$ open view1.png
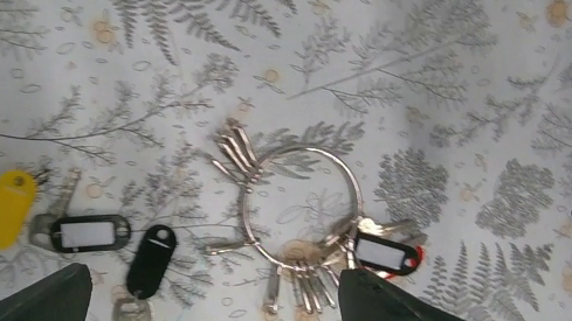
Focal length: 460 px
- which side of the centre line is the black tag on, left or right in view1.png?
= left
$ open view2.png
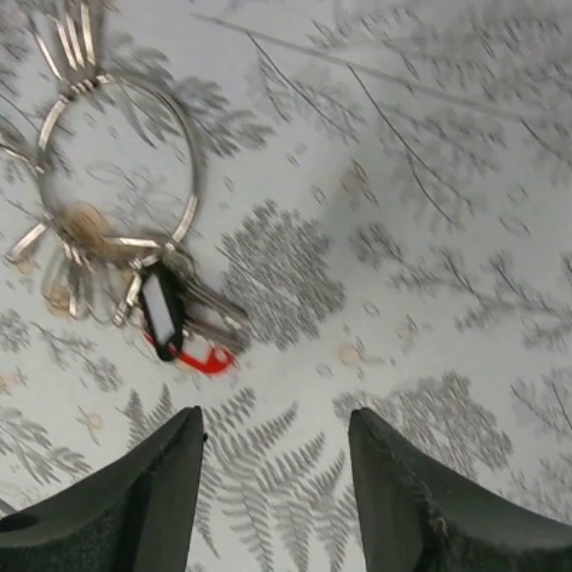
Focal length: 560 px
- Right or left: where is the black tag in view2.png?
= left
